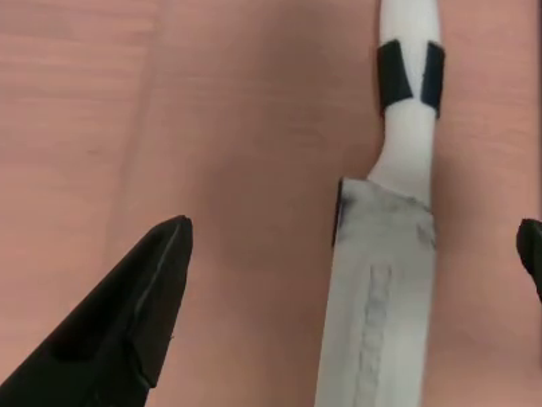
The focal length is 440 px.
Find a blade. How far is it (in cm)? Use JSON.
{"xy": [383, 336], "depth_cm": 19.4}
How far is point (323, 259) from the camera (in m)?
0.213
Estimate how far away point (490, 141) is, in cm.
23.2
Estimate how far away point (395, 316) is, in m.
0.197
